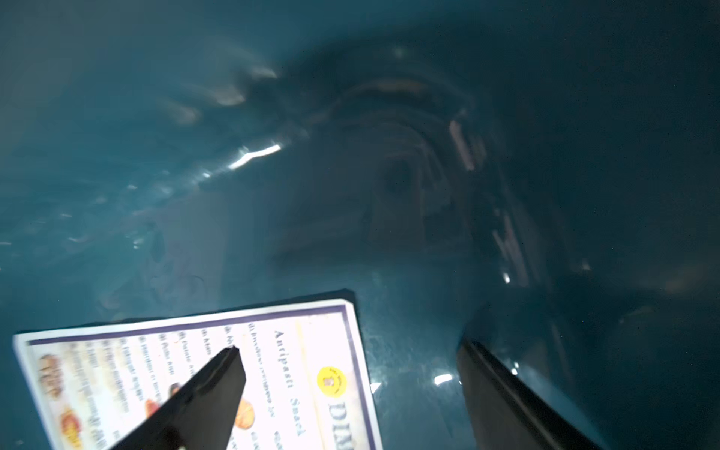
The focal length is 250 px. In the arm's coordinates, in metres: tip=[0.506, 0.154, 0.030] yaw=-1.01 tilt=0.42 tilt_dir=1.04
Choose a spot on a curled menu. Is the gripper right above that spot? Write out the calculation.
Curled menu: pixel (103, 374)
Going straight down, the gripper lands at: (356, 348)
Offset right in the image ≈ -0.137 m
Offset up in the image ≈ -0.032 m
Image right, in the arm's axes = (cos(yaw), sin(yaw)) = (cos(-1.01), sin(-1.01)) = (0.532, -0.847)
Image up, in the arm's axes = (-sin(yaw), cos(yaw)) = (0.847, 0.532)
Move = offset right × image right + offset up × image up = -0.137 × (0.532, -0.847) + (-0.032) × (0.847, 0.532) = (-0.100, 0.099) m
New position = tip + move = (0.506, 0.154) + (-0.100, 0.099) = (0.406, 0.253) m
Length of the move = √((-0.100)² + 0.099²) = 0.141 m
Lined up (within 0.02 m)? 0.141 ≥ 0.02, so no
